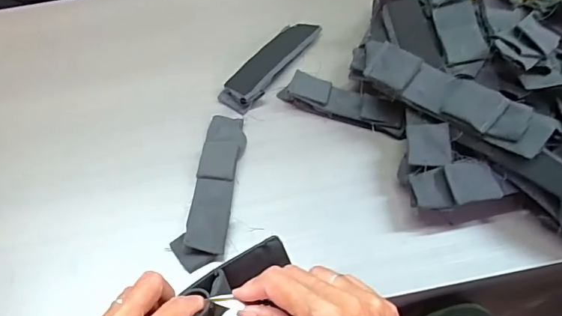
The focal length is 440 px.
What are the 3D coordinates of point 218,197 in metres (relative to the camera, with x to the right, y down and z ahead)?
(-0.076, 0.047, 0.514)

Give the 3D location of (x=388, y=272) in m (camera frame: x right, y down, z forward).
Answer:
(0.115, 0.127, 0.495)

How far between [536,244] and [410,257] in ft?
0.446

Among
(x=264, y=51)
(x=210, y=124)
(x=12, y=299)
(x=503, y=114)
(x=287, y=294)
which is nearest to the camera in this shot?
(x=287, y=294)

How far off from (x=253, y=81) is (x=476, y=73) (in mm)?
266

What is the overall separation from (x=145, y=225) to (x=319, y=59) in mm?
349

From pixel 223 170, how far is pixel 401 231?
0.216m

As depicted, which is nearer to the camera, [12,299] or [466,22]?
[12,299]

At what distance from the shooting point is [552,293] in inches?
35.47

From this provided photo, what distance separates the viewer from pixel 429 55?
0.572 metres

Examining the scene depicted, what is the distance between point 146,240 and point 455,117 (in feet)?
1.216

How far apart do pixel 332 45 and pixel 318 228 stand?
0.957 feet

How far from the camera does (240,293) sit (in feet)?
0.966

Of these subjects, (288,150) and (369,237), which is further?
(288,150)

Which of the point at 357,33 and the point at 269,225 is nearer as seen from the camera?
the point at 269,225

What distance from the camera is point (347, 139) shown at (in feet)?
1.930

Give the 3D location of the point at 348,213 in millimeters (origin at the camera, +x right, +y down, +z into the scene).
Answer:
(77, 67, 536)

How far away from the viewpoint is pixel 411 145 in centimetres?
52.8

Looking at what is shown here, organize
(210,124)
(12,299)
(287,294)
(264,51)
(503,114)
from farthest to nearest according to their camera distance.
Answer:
(264,51) > (210,124) > (503,114) > (12,299) > (287,294)

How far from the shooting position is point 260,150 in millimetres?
572

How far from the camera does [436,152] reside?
51.3 cm

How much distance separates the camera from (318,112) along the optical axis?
605mm

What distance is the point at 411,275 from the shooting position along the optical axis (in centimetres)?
48.8
